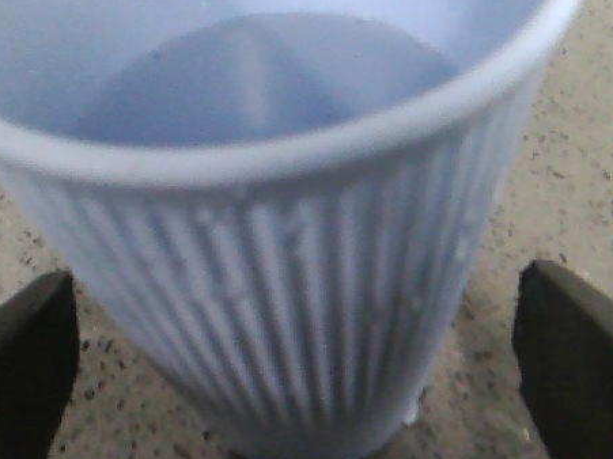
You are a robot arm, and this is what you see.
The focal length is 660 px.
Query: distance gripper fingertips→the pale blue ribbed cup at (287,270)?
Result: It's 2.0 inches.
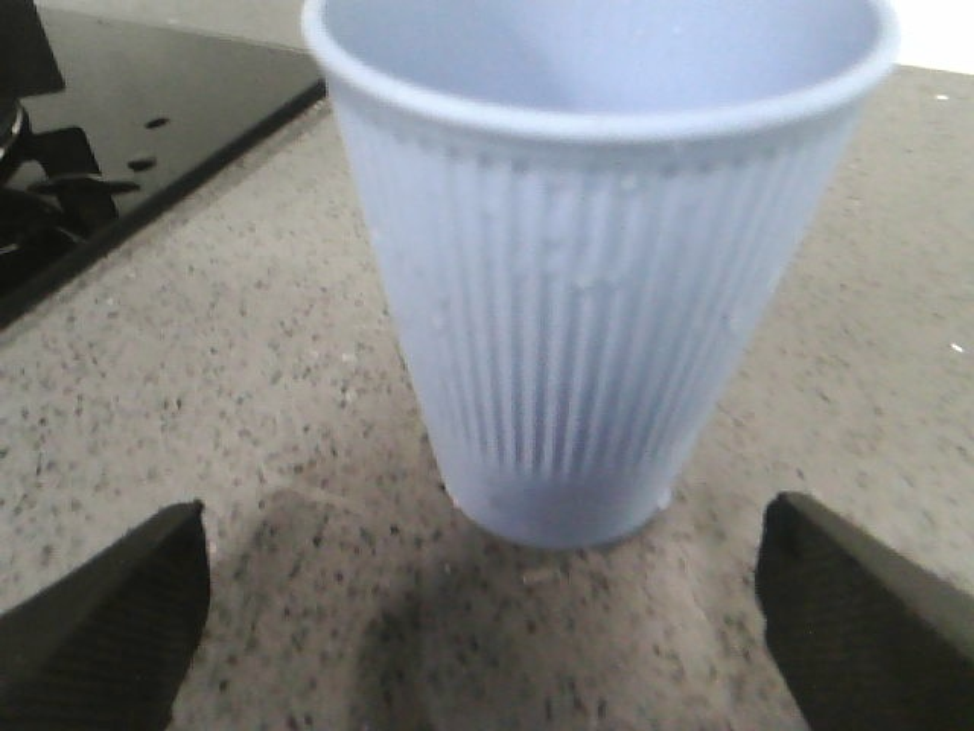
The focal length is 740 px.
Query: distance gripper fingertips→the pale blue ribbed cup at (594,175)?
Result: It's 2.5 inches.
